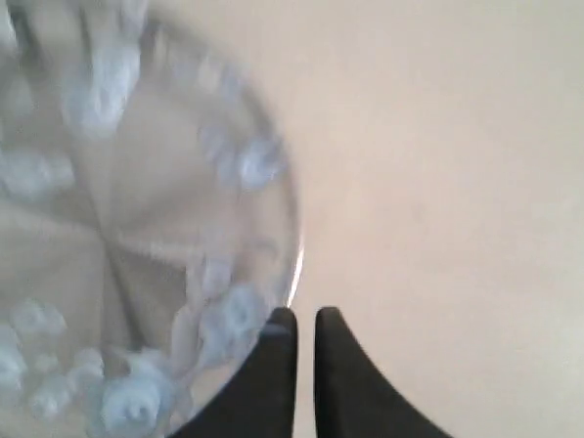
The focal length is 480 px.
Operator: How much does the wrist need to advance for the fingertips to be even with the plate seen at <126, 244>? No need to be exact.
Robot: 13 centimeters along the approach axis.
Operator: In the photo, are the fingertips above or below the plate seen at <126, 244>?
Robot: The fingertips appear below the plate seen at <126, 244> in the photo.
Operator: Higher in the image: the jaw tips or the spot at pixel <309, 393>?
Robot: The jaw tips are higher in the image.
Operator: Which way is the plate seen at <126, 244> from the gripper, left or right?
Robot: From what I can see, left.
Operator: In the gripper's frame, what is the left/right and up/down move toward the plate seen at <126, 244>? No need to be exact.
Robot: Shift 9 centimeters left and 3 centimeters down.
